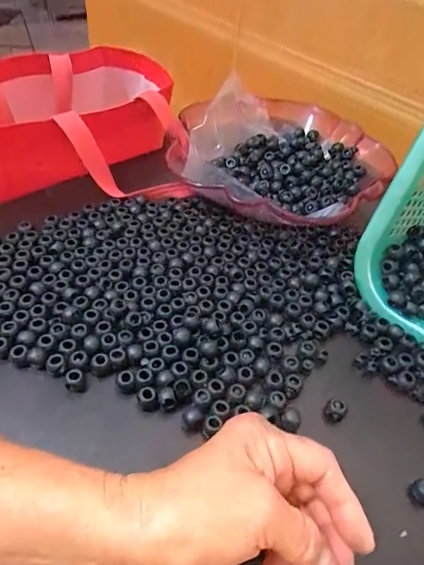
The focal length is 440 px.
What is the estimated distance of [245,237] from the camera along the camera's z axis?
447 mm

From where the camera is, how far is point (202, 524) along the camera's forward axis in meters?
0.202

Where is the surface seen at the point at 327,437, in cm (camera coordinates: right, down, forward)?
(8.7, 11.7, 33.0)

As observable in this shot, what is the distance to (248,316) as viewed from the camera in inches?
14.87

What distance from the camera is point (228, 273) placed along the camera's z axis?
40.7 cm

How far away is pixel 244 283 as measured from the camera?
1.323ft

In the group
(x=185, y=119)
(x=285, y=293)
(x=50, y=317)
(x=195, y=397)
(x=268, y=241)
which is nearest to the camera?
(x=195, y=397)

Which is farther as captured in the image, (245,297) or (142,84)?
(142,84)

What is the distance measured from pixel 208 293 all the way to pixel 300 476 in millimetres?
184

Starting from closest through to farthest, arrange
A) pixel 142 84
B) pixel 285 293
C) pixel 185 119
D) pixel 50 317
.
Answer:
1. pixel 50 317
2. pixel 285 293
3. pixel 185 119
4. pixel 142 84

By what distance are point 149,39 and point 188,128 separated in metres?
0.291

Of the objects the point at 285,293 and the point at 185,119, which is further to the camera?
the point at 185,119

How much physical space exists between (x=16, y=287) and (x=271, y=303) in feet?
0.725

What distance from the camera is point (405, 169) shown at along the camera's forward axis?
35.9 centimetres

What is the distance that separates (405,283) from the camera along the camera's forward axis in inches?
15.51

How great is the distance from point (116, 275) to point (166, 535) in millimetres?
237

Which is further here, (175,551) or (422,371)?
(422,371)

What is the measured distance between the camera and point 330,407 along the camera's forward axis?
32.7 centimetres

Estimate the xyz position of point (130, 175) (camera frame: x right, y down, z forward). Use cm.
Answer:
(-10.7, -14.0, 57.3)

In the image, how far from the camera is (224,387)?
13.01 inches

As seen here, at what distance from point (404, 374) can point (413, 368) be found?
1.0 cm

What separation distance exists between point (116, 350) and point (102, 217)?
16.4 cm

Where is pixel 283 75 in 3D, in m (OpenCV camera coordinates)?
(0.130, -0.374, 0.792)
